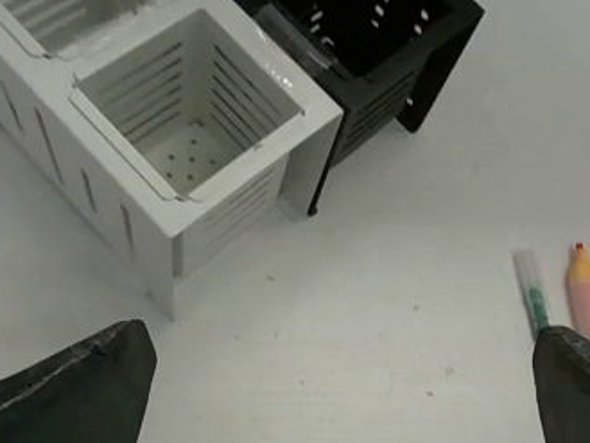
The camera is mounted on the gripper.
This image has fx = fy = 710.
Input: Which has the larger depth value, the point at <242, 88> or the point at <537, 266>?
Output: point at <537, 266>
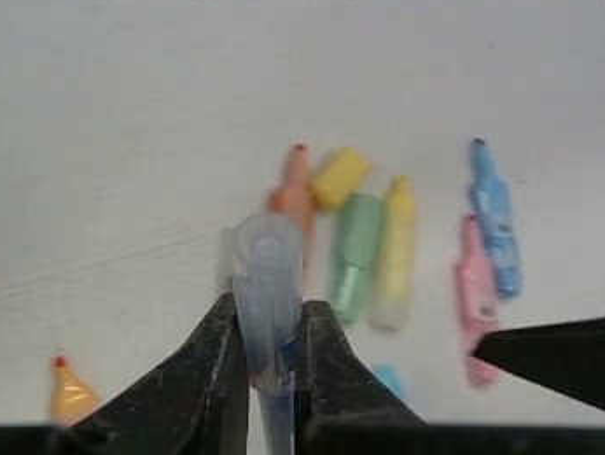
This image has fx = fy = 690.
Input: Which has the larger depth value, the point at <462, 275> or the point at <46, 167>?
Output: point at <462, 275>
